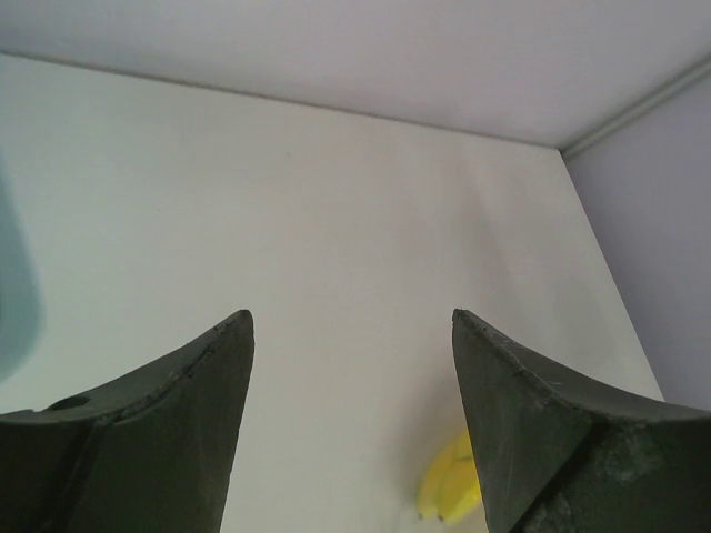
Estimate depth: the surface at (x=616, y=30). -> 0.546 meters
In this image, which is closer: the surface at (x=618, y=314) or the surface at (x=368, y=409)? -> The surface at (x=368, y=409)
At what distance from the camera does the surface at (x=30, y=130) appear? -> 0.338 meters
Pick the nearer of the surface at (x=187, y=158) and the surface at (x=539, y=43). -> The surface at (x=187, y=158)
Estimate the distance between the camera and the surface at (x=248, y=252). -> 0.400 meters
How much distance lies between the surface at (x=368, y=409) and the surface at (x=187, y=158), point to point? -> 0.290 meters
